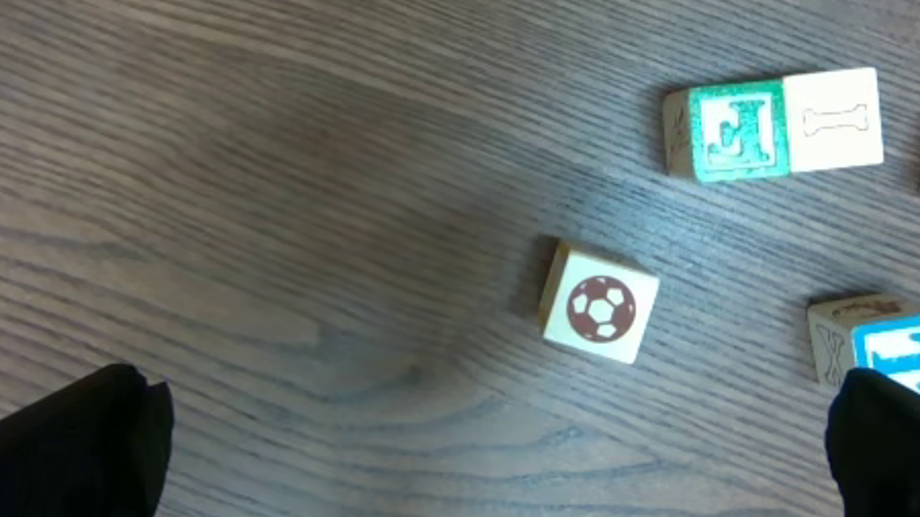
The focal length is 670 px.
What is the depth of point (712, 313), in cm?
24.1
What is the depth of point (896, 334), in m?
0.210
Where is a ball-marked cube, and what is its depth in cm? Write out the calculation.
Position in the image: (598, 301)
Edges: (546, 287), (648, 318)
Size in the image = √((648 - 546)² + (318 - 287)²) = 107 px
Actual size ≈ 3.3 cm
Depth = focal length · actual size / size in the image = 670 · 3.3 / 107 = 20.7 cm
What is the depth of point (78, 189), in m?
0.243
